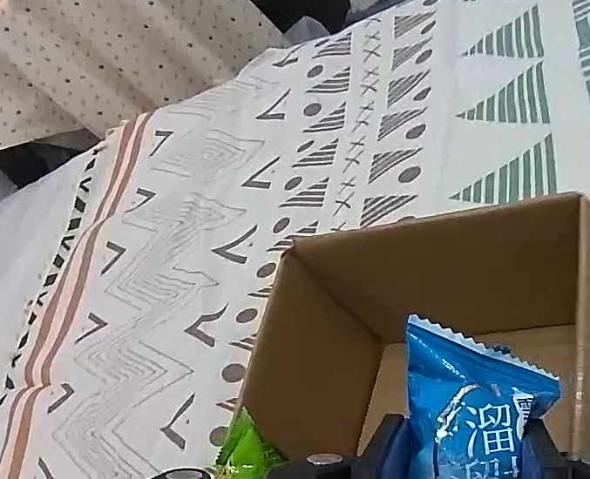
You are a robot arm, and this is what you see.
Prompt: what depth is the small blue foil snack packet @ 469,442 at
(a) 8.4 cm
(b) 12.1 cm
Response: (b) 12.1 cm

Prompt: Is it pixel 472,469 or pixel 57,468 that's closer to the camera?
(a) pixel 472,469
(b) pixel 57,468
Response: (a) pixel 472,469

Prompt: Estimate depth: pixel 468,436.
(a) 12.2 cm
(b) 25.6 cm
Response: (a) 12.2 cm

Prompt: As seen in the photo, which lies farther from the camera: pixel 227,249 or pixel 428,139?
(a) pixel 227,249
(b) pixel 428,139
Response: (a) pixel 227,249

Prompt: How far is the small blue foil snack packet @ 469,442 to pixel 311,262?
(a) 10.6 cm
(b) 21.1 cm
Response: (b) 21.1 cm

